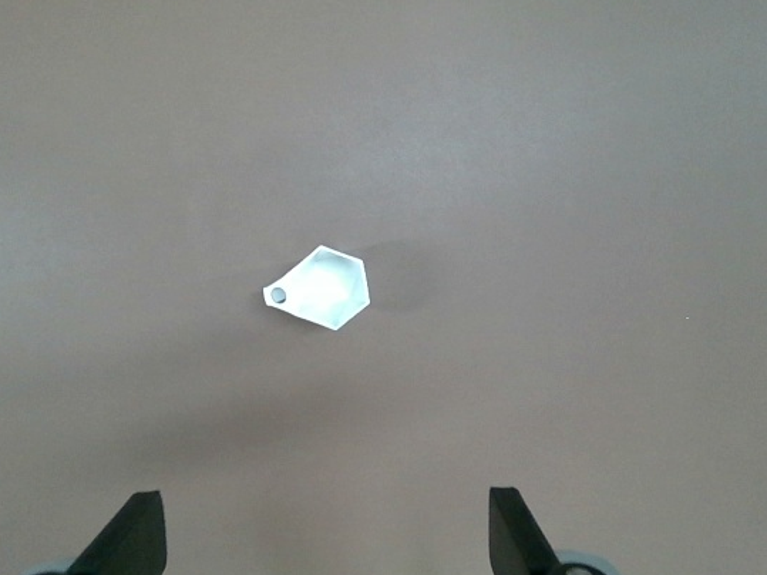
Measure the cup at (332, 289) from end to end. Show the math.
Actual span ≈ 10.5 cm
Edges: (286, 273), (369, 302)
Span in the image = √((369 − 286)² + (302 − 273)²) = 88 px
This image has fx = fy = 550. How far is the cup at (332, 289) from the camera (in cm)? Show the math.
Distance = focal length × actual span ÷ span in the image = 550 × 10.5 ÷ 88 = 65.6 cm
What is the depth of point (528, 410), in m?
0.681
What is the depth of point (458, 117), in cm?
63.6
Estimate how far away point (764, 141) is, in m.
0.636
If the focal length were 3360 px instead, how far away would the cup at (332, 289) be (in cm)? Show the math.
Distance = focal length × actual span ÷ span in the image = 3360 × 10.5 ÷ 88 = 400.9 cm
